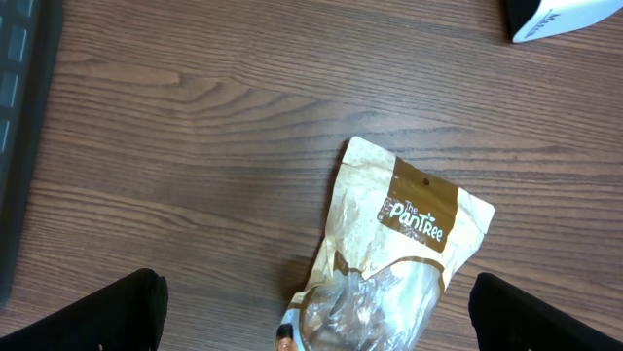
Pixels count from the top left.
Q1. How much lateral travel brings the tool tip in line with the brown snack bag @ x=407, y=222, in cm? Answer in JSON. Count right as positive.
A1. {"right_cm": 7.8}

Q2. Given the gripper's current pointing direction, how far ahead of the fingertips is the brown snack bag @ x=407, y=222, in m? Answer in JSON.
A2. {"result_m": 0.147}

